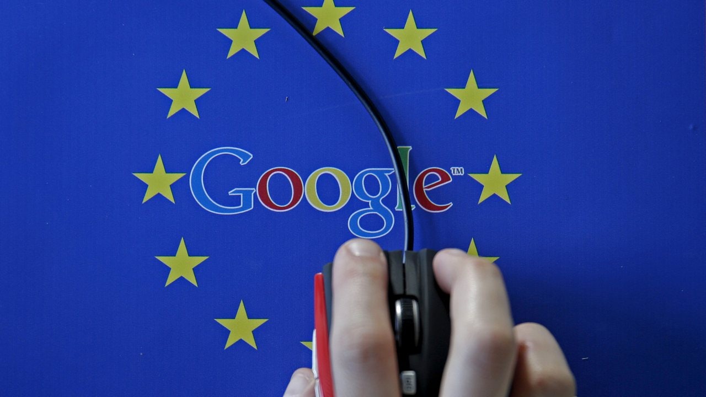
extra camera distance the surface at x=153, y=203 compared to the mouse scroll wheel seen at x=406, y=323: 91 mm
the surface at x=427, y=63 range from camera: 384 mm
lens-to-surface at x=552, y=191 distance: 382 mm
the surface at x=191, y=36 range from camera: 382 mm
